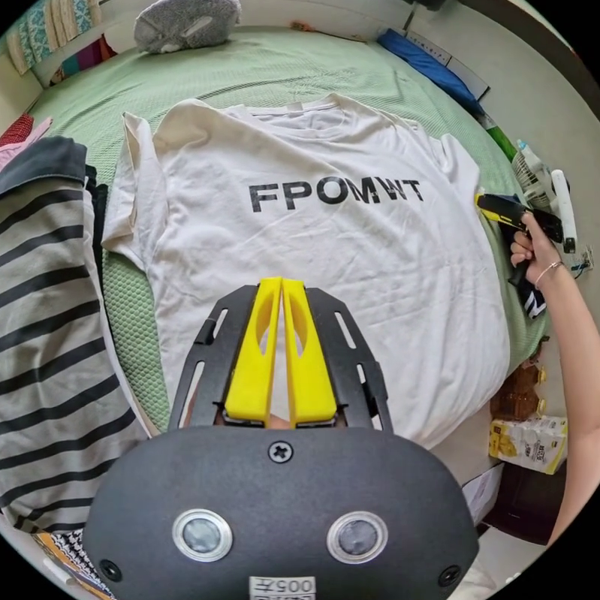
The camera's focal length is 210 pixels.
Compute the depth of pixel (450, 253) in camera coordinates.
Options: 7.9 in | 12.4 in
12.4 in

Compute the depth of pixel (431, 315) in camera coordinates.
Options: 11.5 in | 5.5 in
11.5 in

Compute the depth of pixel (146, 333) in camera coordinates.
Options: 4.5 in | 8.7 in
8.7 in

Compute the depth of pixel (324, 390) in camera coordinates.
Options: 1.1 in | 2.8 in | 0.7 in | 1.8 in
2.8 in

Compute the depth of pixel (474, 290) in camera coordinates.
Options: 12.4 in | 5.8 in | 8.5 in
12.4 in

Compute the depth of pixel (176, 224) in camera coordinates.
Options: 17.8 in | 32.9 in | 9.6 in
9.6 in

